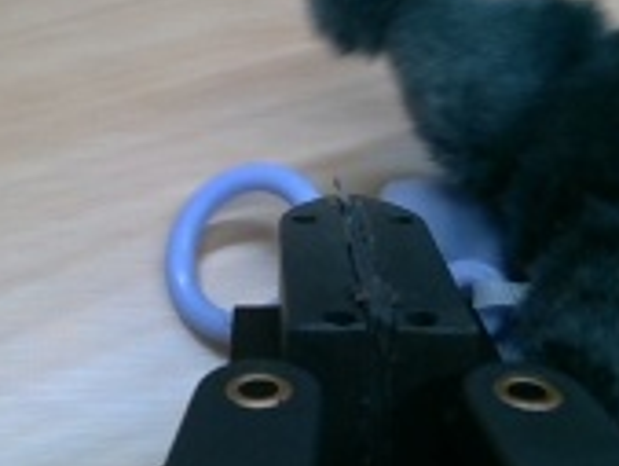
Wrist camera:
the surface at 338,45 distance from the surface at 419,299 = 5.5 centimeters
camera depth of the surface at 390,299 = 8.0 centimeters
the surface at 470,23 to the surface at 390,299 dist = 4.1 centimeters
